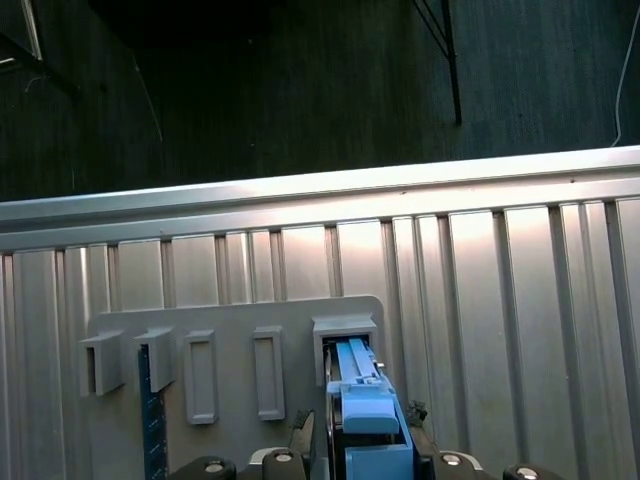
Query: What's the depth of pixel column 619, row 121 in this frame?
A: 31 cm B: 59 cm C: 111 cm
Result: C
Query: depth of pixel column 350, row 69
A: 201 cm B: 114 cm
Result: B
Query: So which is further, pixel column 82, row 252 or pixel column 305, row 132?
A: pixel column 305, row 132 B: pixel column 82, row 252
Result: A
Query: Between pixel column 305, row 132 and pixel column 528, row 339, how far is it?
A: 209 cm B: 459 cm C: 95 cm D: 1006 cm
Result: C
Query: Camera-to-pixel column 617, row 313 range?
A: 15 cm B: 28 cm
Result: B
